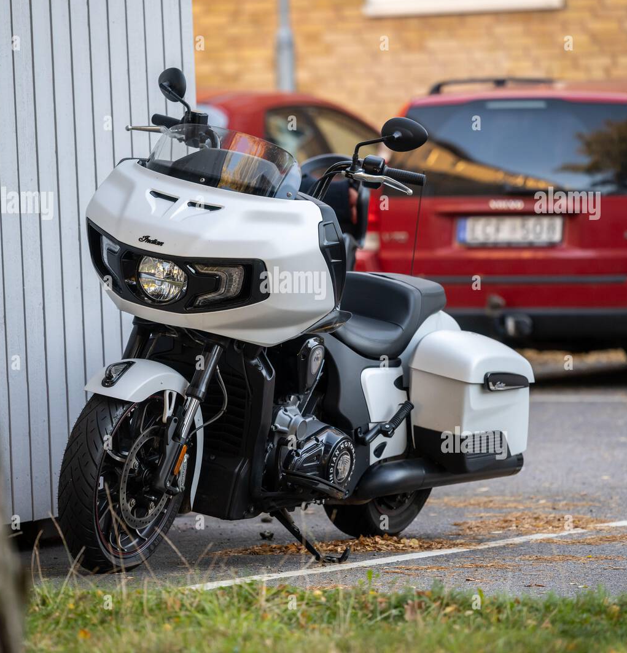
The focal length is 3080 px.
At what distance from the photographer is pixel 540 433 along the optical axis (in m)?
17.3

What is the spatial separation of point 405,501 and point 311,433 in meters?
1.71

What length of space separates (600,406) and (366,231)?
365cm

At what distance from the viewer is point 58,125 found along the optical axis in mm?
11896

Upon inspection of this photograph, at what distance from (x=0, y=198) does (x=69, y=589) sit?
2.69 metres

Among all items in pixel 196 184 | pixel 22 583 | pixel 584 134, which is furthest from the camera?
pixel 584 134

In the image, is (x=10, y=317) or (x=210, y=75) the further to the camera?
(x=210, y=75)

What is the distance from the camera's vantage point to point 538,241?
19226 millimetres

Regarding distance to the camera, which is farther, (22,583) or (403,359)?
(403,359)

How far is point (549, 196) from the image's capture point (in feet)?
62.8

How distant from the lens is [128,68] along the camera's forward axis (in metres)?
12.4

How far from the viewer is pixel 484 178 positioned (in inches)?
762

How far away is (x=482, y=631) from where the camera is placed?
8.05 metres

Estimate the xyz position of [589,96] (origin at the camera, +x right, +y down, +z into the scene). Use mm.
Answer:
(1755, -1462, 19584)

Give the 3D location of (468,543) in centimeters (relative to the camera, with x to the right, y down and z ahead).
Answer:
(60, 84, 1188)

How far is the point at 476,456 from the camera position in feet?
38.4

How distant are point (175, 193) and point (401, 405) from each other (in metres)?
2.07

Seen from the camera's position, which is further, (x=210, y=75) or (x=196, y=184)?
(x=210, y=75)

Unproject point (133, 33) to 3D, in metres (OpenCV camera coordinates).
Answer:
(-0.73, -1.19, 12.44)

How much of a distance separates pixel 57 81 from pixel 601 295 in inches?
309

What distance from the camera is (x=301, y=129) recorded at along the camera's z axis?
871 inches

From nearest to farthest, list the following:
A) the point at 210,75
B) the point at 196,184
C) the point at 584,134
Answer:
the point at 196,184 < the point at 584,134 < the point at 210,75

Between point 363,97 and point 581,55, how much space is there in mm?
2452
